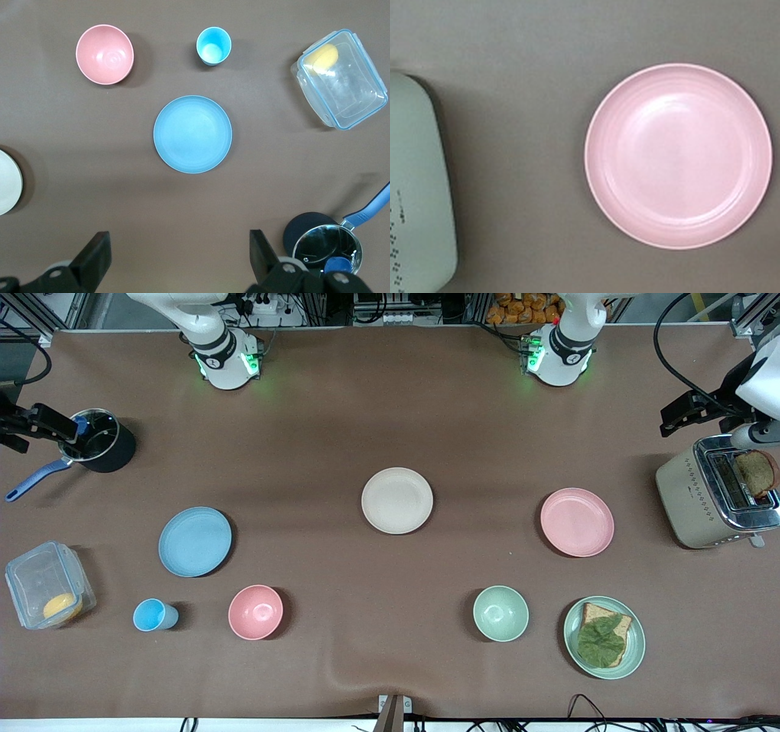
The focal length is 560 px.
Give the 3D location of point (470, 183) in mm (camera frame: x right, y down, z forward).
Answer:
(-129, 44, 664)

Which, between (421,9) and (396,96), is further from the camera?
(421,9)

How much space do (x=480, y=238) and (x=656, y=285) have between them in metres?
0.21

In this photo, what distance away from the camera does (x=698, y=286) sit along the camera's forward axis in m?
0.62

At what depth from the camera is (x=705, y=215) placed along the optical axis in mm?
608

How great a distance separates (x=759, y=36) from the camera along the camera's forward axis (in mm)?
577

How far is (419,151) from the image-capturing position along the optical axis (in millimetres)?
599

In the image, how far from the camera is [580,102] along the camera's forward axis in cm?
62.6

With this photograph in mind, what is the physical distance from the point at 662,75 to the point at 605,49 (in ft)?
0.22

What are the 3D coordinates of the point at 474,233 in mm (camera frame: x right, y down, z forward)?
(-127, 102, 670)

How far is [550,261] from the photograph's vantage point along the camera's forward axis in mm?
656

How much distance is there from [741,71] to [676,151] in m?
0.11

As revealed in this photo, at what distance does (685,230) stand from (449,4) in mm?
350

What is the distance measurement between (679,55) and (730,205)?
170mm

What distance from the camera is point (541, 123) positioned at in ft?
2.09

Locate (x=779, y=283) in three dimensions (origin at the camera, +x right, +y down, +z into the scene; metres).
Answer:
(0.220, 0.155, 0.601)

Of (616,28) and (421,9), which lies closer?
(616,28)

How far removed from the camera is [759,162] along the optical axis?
58.3 centimetres

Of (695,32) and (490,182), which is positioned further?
(490,182)

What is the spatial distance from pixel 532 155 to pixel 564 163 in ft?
0.12

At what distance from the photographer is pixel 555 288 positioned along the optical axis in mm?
658
